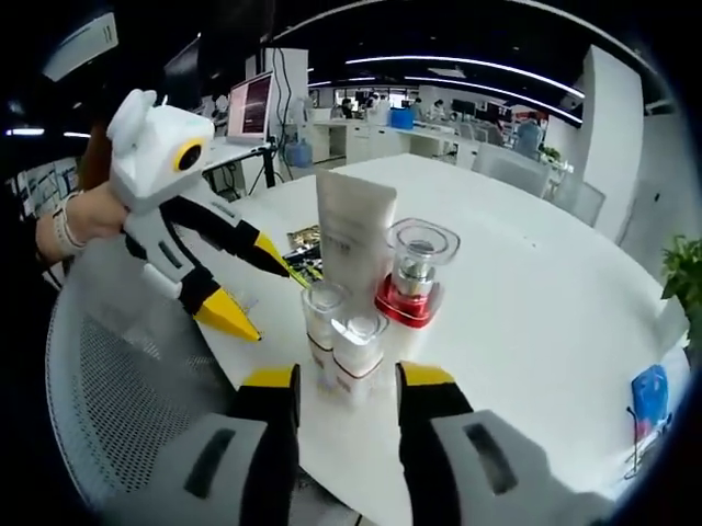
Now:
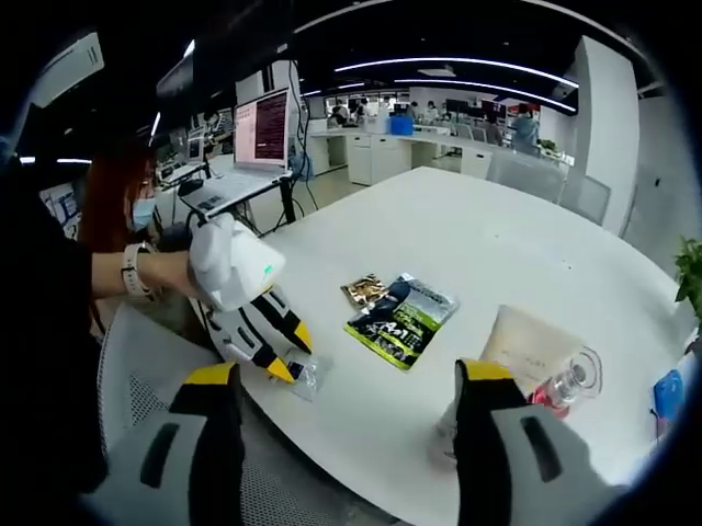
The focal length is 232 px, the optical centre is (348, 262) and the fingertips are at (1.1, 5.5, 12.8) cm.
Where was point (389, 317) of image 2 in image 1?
[317, 255]
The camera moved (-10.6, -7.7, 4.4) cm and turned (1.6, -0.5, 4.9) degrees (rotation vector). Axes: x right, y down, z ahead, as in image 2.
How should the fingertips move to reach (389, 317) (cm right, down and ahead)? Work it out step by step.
Same point in image 1: (317, 255)
Lens distortion: small
Without the rotation = (317, 255) rotated by (-1.6, 0.5, -4.9) degrees = (319, 264)
Parallax in x = 319 - 389 = -70 px
Pixels from centre = 319 - 348 = -29 px
Depth = (focal length * move right - pixels from centre * move ahead) / parallax = (232 * (-10.6) - (-29) * 4.4) / (-70) = (-2459.2 - (-127.6)) / (-70) = -2331.6 / (-70) = 33.3 cm
Right of the camera: about 6.1 cm
Down from the camera: about 8.2 cm
Offset = (right, down, depth) - fingertips = (6.1, 8.2, 33.3) - (1.1, 5.5, 12.8) = (5.0, 2.7, 20.5) cm
Would the fingertips close on that exact spot? no
